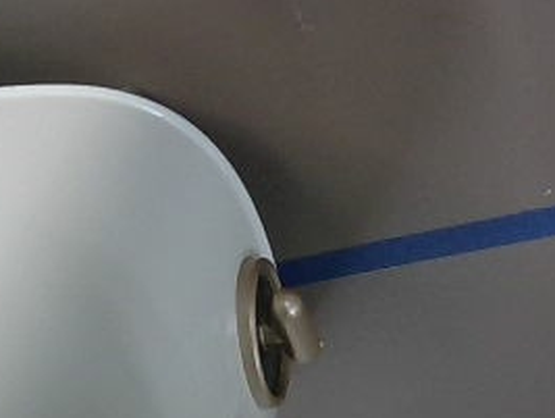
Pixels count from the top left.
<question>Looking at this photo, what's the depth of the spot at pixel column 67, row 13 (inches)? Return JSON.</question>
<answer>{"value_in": 10.0}</answer>
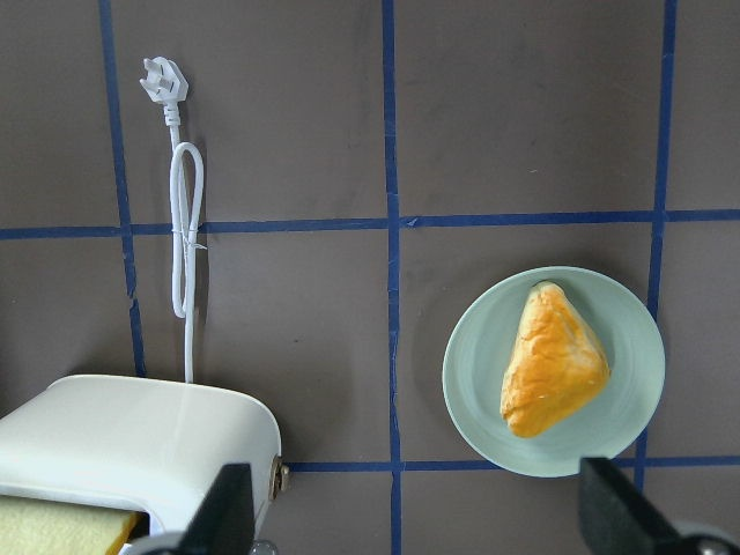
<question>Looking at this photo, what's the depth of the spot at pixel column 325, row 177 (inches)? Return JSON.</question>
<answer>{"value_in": 18.8}</answer>
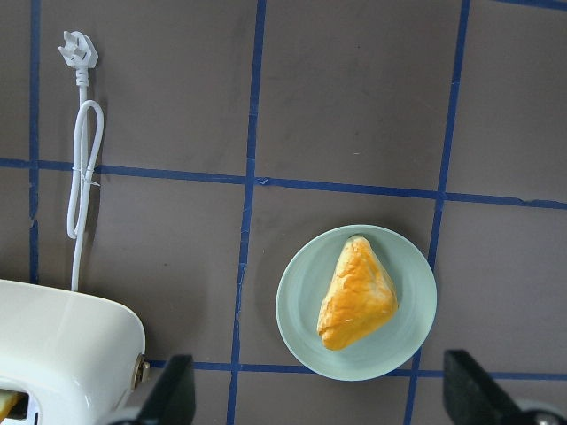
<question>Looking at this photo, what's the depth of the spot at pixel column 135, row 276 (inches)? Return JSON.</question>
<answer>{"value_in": 19.5}</answer>
